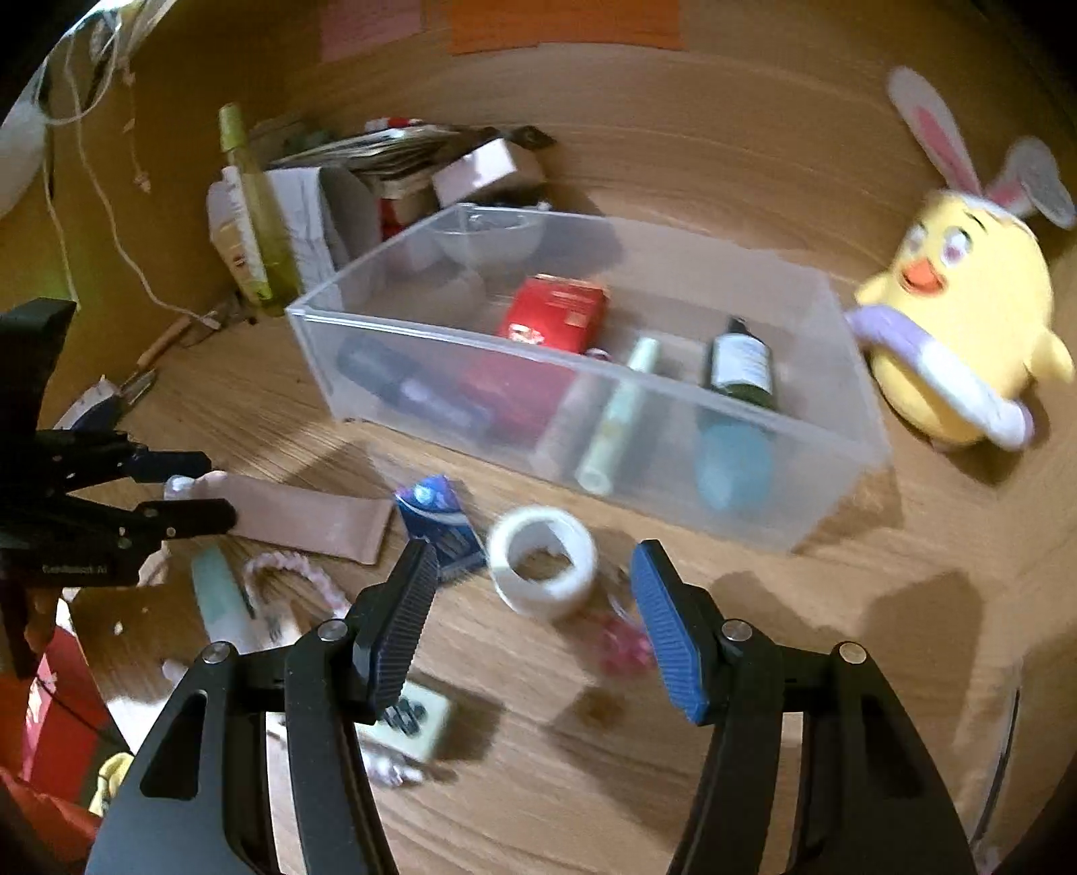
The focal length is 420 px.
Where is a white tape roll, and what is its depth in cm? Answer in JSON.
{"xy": [525, 530], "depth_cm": 15.4}
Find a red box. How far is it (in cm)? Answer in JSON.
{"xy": [551, 311], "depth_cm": 24.6}
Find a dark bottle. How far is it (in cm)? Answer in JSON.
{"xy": [742, 369], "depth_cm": 17.7}
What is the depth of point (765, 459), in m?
0.12
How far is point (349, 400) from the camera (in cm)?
21.3
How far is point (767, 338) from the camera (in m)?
0.24
